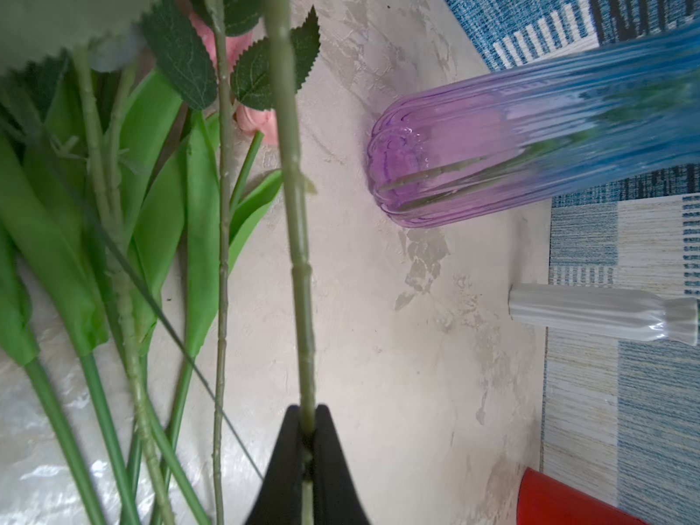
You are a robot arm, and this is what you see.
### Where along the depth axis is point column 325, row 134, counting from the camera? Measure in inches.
8.6 in.

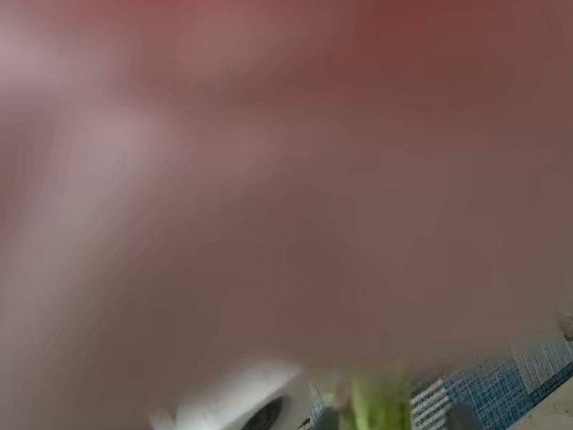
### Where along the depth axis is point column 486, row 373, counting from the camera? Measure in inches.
32.7 in.

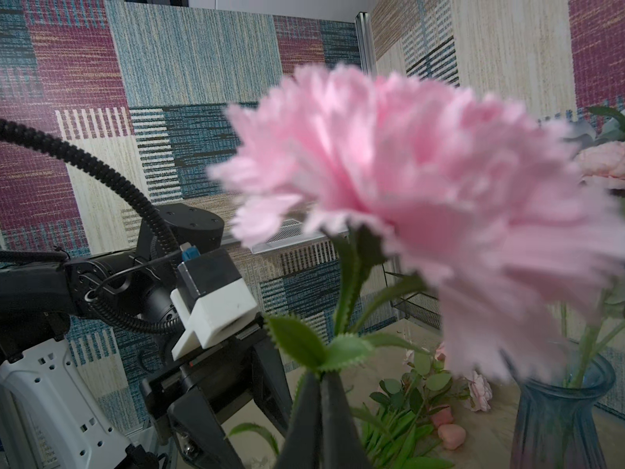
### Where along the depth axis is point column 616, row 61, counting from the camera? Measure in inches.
14.7 in.

